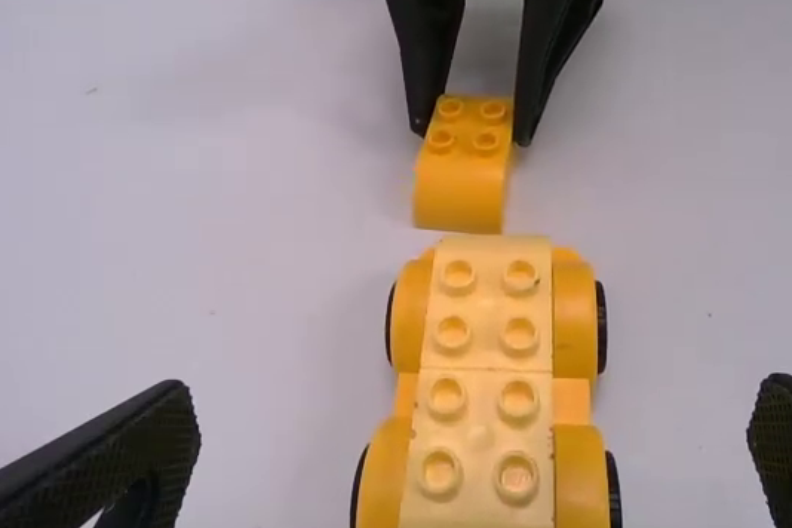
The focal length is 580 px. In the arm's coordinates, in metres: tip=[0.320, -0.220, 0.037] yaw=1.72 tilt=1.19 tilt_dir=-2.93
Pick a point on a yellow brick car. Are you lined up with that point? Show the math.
Yellow brick car: at (487, 460)
Spot straight below the gripper: (501, 473)
Offset right in the picture ≈ -0.003 m
Offset up in the picture ≈ 0.002 m
Picture right, in the arm's axes = (cos(yaw), sin(yaw)) = (cos(1.72), sin(1.72)) = (-0.149, 0.989)
Picture up, in the arm's axes = (-sin(yaw), cos(yaw)) = (-0.989, -0.149)
Move = offset right × picture right + offset up × picture up = -0.003 × (-0.149, 0.989) + 0.002 × (-0.989, -0.149) = (-0.002, -0.003) m
Target = tip + move = (0.320, -0.220) + (-0.002, -0.003) = (0.318, -0.223) m
Distance to move = √((-0.002)² + (-0.003)²) = 0.004 m
Lined up (within 0.02 m)? 0.004 < 0.02, so yes
